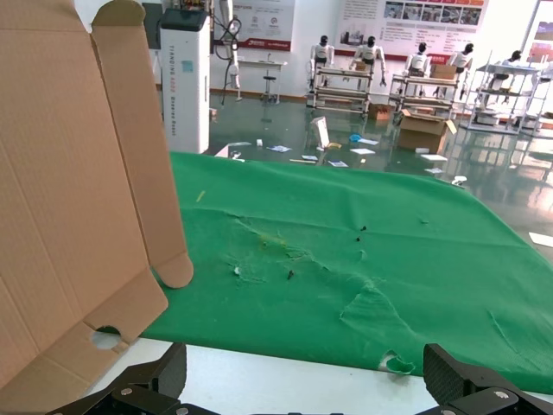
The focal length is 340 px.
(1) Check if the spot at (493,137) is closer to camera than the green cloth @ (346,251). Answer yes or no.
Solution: no
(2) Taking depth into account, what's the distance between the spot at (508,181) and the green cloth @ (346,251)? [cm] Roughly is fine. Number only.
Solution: 385
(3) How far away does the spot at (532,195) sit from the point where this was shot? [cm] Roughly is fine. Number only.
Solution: 323
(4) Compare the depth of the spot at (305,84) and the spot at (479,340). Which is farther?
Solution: spot at (305,84)
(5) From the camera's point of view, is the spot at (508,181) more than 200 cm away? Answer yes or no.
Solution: yes
